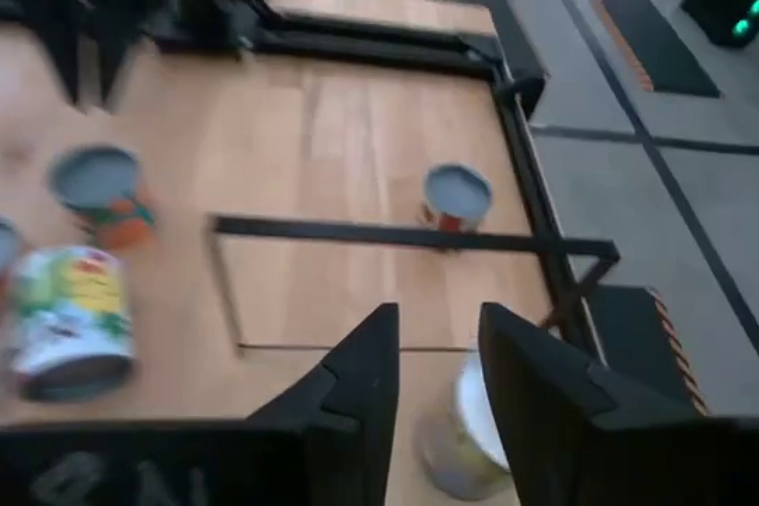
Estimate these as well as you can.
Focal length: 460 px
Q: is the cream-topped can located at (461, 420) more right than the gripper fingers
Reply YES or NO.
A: YES.
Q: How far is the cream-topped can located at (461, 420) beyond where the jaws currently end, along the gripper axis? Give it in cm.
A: Around 7.5 cm.
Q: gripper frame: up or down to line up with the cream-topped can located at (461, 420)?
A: Down.
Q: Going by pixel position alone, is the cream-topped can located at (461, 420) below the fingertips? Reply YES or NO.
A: YES.
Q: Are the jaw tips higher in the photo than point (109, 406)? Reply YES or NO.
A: YES.
